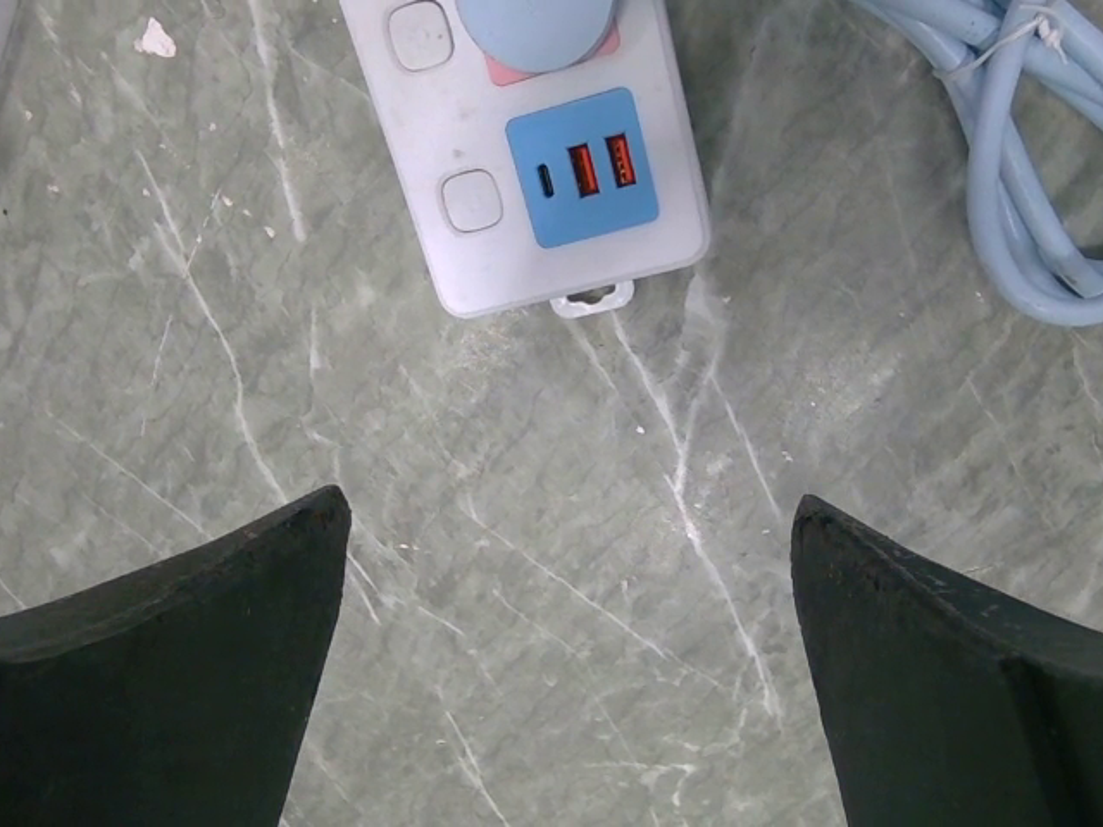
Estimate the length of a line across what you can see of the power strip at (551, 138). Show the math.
Physical size: about 7.7 cm
Edges: (397, 172), (685, 109)
Size in pixels = sqrt((685 - 397)^2 + (172 - 109)^2) = 295 px
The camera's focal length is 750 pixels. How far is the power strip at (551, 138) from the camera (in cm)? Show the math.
Depth = focal length * physical size / size in pixels = 750 * 7.7 / 295 = 19.6 cm
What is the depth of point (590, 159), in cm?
19.4
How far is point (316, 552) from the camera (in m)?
0.130
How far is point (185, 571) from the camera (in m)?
0.097
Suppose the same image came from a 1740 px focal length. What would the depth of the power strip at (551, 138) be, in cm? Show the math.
Depth = focal length * physical size / size in pixels = 1740 * 7.7 / 295 = 45.4 cm
